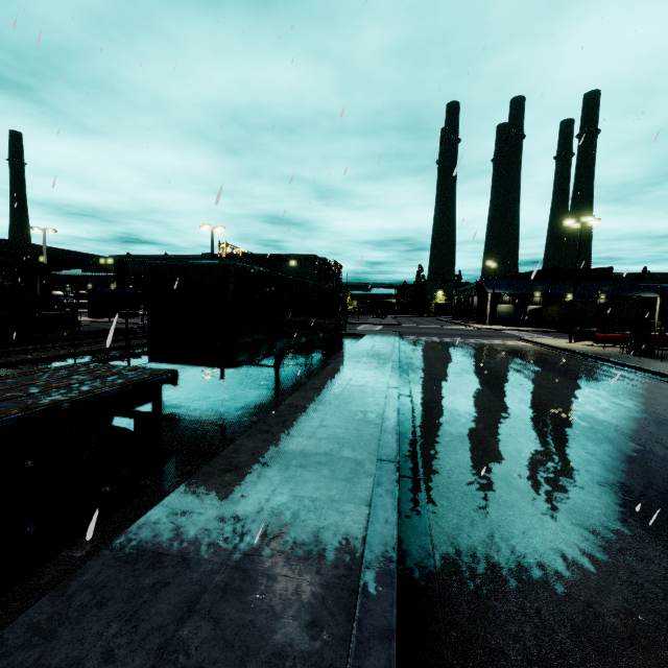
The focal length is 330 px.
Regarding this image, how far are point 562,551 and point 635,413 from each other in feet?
26.1

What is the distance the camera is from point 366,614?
2650 mm

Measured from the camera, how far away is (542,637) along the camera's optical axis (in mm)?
2811

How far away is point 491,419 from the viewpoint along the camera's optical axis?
8.43 meters

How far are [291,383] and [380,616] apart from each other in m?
9.92

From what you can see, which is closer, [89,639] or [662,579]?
[89,639]

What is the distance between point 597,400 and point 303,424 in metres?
9.77

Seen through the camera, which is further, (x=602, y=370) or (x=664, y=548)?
(x=602, y=370)

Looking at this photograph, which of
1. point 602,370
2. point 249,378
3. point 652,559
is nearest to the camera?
point 652,559

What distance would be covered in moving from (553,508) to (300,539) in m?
3.62

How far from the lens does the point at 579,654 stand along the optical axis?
267cm

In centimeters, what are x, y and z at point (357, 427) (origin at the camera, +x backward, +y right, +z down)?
(-680, 48, 190)

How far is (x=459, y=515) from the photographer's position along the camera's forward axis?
14.6 feet

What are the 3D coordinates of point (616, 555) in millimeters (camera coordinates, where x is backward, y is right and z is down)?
(-3789, 3203, 2516)

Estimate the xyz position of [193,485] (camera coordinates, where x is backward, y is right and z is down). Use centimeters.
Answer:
(-445, -187, 202)

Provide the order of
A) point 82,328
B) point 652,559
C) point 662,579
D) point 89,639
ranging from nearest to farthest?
1. point 89,639
2. point 662,579
3. point 652,559
4. point 82,328

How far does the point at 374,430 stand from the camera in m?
6.66

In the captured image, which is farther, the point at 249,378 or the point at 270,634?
the point at 249,378

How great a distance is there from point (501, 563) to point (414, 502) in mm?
1200

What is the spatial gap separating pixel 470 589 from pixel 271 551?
6.50 feet

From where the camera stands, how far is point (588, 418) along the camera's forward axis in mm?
8773

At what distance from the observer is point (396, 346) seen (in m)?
21.3

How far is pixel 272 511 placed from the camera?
3.95 metres
